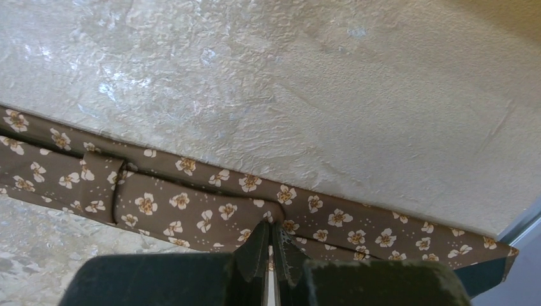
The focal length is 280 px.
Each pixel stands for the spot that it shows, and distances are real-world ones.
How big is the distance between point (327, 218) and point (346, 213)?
10 mm

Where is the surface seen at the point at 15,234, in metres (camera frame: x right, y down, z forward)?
(-0.160, 0.048, 0.169)

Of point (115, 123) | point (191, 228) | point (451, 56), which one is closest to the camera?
point (451, 56)

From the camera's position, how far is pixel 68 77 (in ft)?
0.389

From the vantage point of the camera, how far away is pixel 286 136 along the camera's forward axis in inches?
5.04

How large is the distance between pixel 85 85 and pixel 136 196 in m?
0.057

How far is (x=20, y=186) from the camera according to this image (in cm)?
14.2

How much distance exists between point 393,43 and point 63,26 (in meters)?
0.130

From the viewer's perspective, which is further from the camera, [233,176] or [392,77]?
[233,176]

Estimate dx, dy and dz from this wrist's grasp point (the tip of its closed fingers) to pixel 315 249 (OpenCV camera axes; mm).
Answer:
(24, 16, 7)

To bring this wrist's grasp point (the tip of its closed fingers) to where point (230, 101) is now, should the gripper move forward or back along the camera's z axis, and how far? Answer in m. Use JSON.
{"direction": "back", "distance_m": 0.025}

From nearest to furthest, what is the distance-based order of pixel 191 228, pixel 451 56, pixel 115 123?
pixel 451 56
pixel 115 123
pixel 191 228

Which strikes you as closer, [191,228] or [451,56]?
[451,56]

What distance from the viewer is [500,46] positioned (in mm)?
105

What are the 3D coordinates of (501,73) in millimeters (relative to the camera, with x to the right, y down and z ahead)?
(91, -33, 110)

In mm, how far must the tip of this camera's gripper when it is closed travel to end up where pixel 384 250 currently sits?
66

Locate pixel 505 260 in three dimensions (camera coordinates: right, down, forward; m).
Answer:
(0.130, 0.059, 0.155)

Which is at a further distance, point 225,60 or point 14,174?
point 14,174

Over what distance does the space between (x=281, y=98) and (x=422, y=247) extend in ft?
0.372

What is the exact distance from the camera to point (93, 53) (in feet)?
0.372

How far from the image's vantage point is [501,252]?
0.152 metres

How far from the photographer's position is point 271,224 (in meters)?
0.136

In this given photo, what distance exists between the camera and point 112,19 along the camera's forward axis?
0.107m

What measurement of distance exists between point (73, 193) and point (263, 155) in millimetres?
101

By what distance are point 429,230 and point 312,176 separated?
0.071m

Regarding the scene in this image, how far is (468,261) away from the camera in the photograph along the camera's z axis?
0.510 ft

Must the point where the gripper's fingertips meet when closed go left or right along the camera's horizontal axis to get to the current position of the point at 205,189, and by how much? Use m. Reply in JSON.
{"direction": "left", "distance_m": 0.033}
